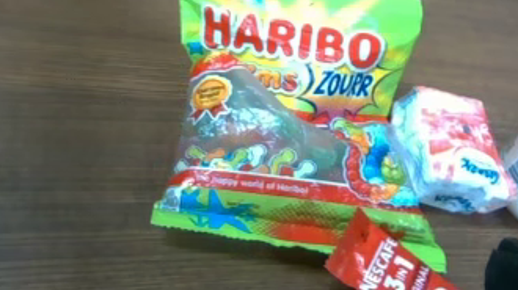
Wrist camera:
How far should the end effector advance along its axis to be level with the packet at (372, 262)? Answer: About 10.0 centimeters, forward only.
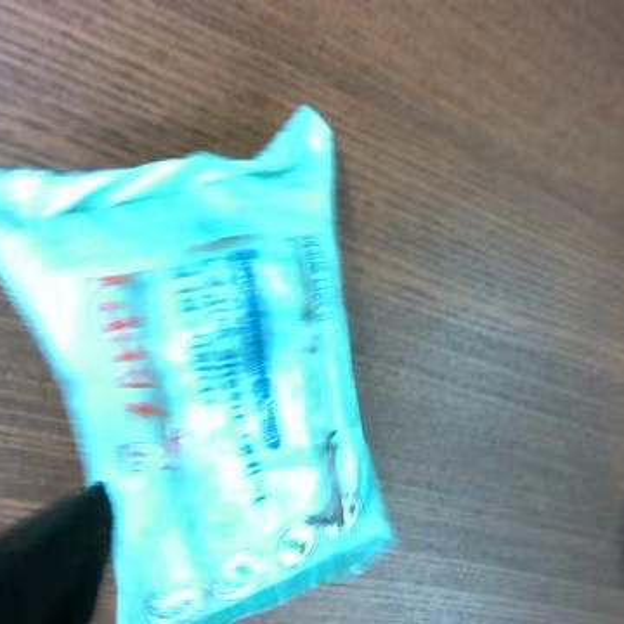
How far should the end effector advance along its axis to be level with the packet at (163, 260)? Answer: About 3.9 centimeters, forward only.
